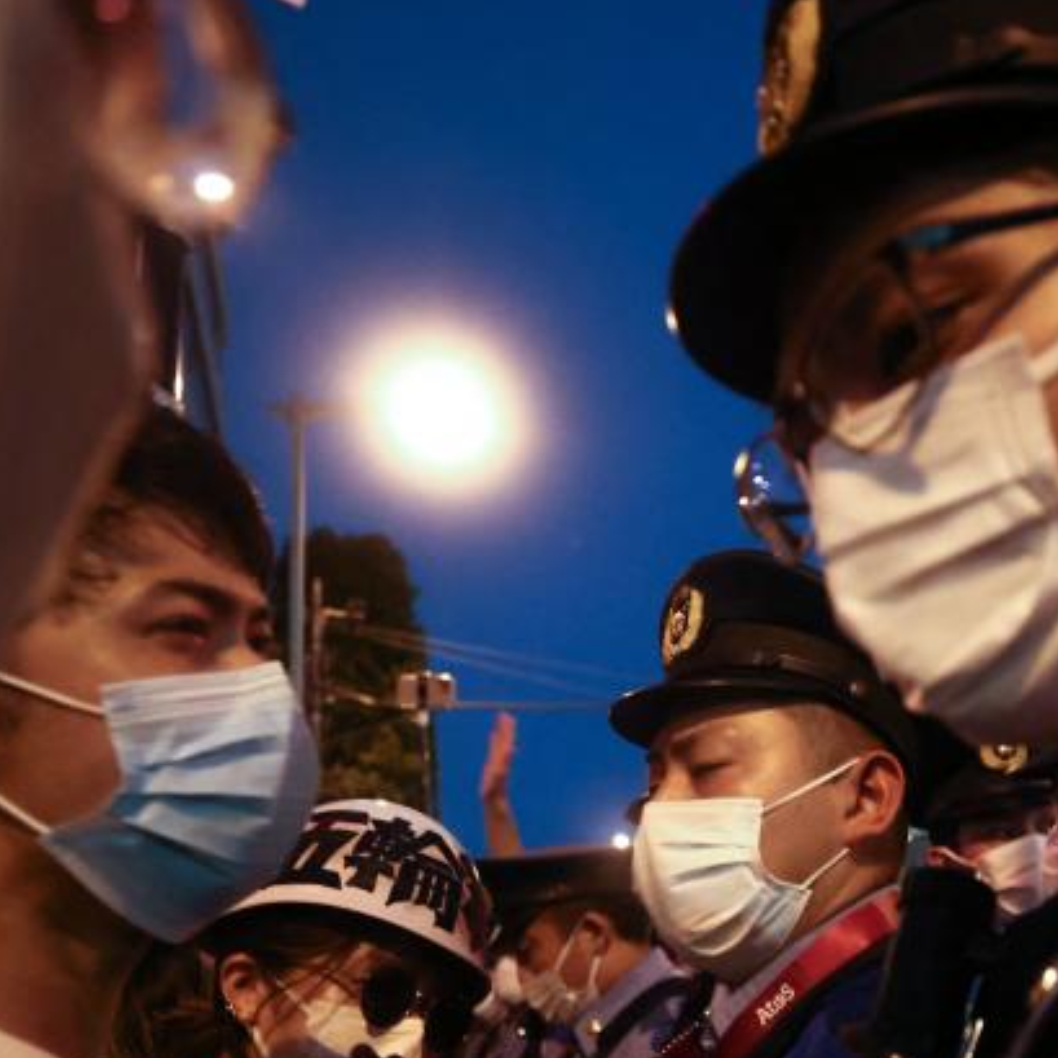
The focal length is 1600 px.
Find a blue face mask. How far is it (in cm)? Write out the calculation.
Location: (184, 795)
Edge pixels: (73, 875), (301, 710)
Apparent span = sqrt((301 - 73)^2 + (875 - 710)^2) = 281 px
True span ≈ 12.0 cm
Depth = focal length * true span / apparent span = 1600 * 12.0 / 281 = 68.3 cm
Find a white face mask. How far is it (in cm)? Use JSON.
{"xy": [1017, 541], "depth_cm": 45.1}
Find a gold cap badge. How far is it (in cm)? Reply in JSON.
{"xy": [790, 71], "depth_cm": 50.9}
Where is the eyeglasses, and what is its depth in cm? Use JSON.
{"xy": [922, 322], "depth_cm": 46.5}
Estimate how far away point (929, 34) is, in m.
0.468
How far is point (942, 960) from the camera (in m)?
0.559
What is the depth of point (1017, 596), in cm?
44.7
